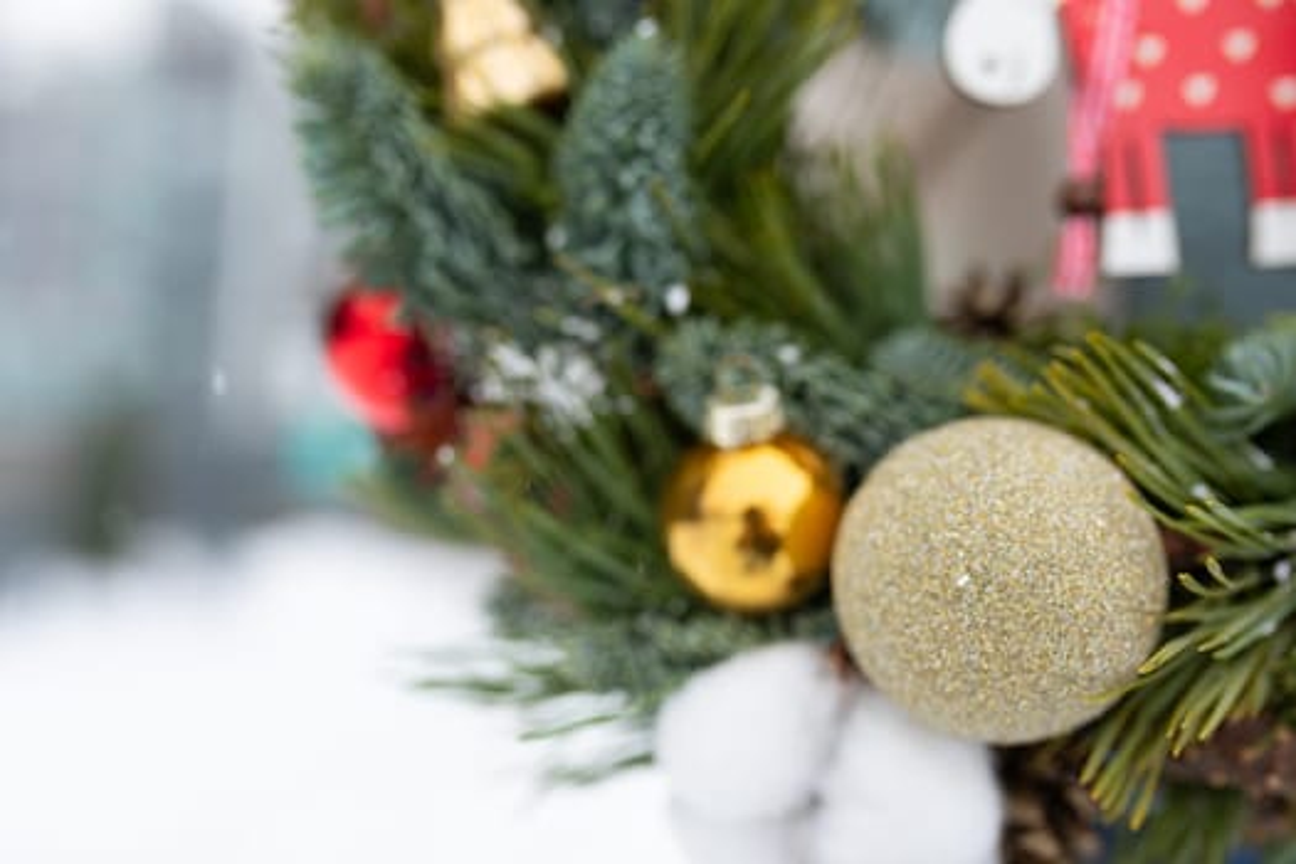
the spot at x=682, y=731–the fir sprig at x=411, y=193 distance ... 11.6 cm
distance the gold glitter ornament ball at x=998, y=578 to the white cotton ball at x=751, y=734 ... 5.6 cm
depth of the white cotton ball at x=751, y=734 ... 27.5 cm
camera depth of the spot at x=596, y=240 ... 30.5 cm
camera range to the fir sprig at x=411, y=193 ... 29.9 cm
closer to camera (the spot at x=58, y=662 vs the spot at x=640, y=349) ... the spot at x=640, y=349
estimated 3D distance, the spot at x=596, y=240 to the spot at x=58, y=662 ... 22.1 cm
